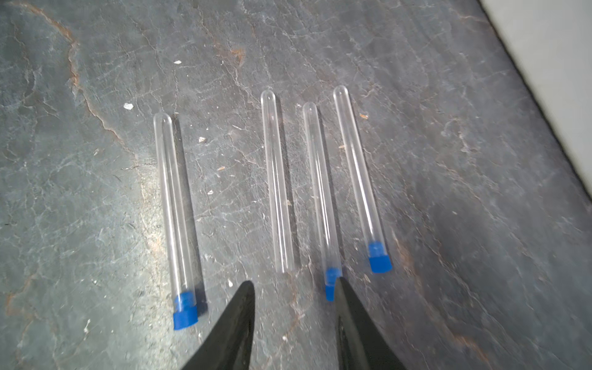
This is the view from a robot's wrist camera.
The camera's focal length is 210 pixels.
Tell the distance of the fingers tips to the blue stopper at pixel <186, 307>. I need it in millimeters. 103 millimeters
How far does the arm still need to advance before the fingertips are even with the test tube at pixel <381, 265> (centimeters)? 5.9 centimeters
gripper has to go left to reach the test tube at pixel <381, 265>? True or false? false
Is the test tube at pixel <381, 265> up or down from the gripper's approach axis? down
